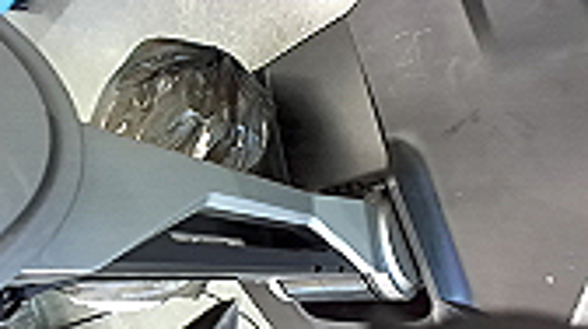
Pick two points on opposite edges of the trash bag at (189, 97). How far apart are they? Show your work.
Real size ≈ 20.1 cm
Endpoints: (112, 74), (267, 121)
Size in pixels = √((267 - 112)² + (121 - 74)²) = 162 px
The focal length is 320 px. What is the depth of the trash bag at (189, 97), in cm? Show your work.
Depth = focal length · real size / size in pixels = 320 · 20.1 / 162 = 39.7 cm
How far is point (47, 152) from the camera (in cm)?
12.4
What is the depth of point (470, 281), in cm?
35.0
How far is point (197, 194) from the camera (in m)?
0.182
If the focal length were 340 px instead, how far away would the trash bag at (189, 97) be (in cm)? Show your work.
Depth = focal length · real size / size in pixels = 340 · 20.1 / 162 = 42.2 cm
